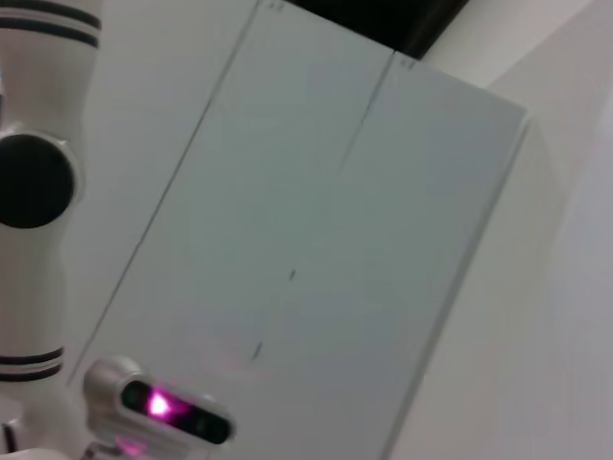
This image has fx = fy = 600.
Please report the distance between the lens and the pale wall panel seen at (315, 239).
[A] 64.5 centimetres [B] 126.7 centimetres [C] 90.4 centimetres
B
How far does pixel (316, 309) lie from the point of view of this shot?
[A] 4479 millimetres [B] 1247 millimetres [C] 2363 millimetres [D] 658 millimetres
B
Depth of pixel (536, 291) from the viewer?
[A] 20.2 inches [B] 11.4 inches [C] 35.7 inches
C
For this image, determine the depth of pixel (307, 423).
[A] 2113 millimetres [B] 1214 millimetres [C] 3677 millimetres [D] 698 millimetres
B
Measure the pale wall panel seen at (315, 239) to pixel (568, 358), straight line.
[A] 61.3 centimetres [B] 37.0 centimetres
A
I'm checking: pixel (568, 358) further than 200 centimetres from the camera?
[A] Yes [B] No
B
